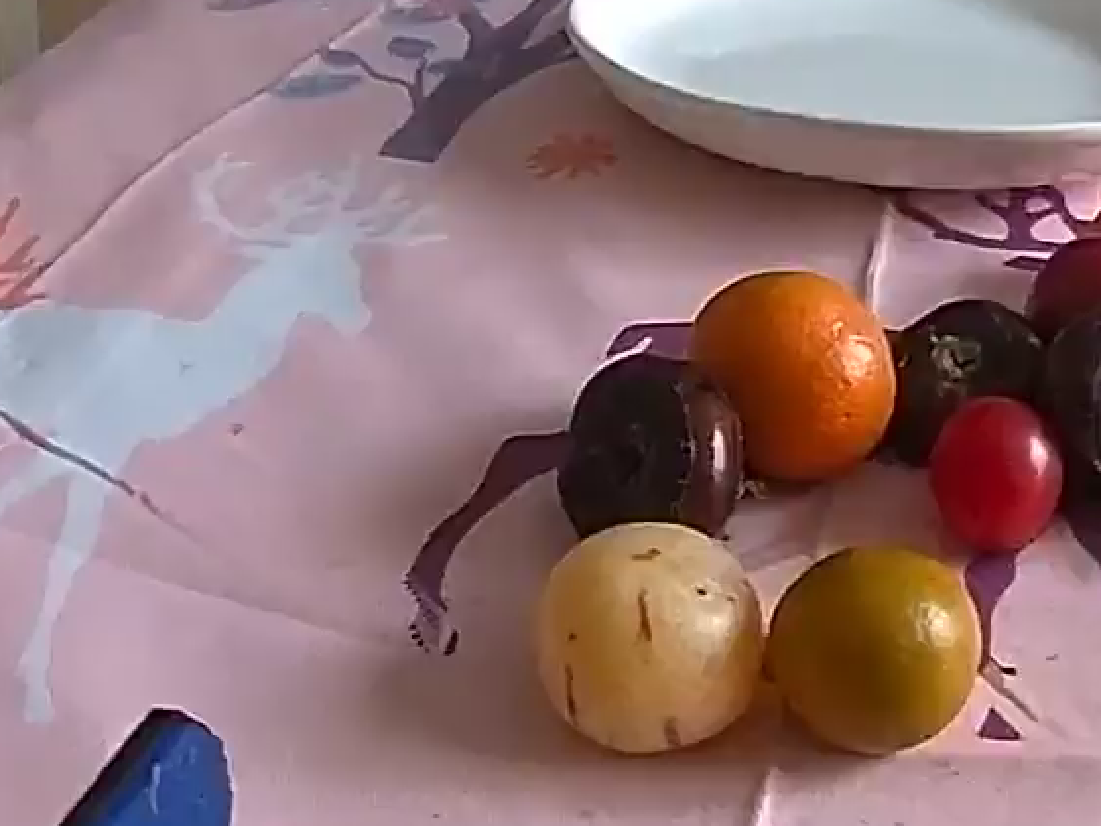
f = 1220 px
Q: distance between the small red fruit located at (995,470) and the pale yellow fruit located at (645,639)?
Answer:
Straight line: 0.087 metres.
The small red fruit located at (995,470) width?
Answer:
I'd estimate 0.028 metres.
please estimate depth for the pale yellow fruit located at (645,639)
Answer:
The camera is 0.198 metres from the pale yellow fruit located at (645,639).
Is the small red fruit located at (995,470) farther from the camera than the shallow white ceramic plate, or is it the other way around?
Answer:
The shallow white ceramic plate.
